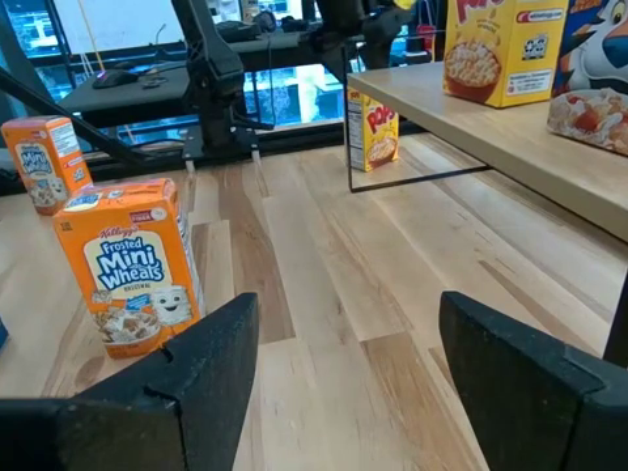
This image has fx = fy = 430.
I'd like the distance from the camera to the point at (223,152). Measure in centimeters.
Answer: approximately 70.0 cm
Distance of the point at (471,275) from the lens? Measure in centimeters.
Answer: approximately 37.4 cm
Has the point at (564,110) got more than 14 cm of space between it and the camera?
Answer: yep
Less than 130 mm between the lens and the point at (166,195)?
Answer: nope
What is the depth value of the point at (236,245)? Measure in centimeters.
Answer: approximately 46.0 cm
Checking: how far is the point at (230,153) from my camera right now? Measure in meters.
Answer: approximately 0.702 m
